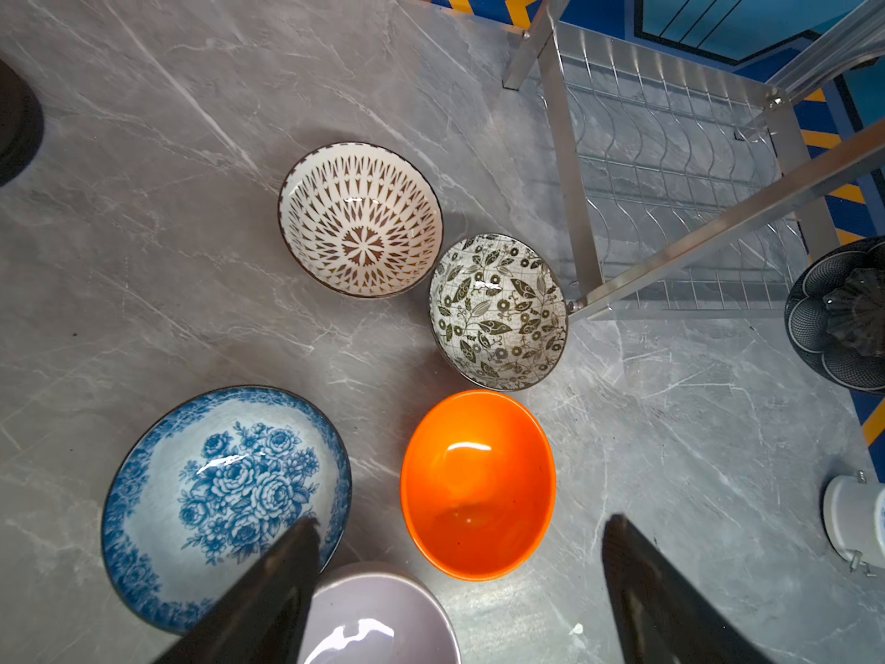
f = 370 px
horizontal and vertical gripper correction for the lilac bowl seen at (376, 615) (mm; count right and down as positive): (-60, 191)
the lilac bowl seen at (376, 615) camera distance (mm): 254
the orange bowl seen at (480, 482) depth along approach from fingertips (mm): 142
the orange bowl seen at (480, 482) left/right from fingers (mm; positive means right): 12
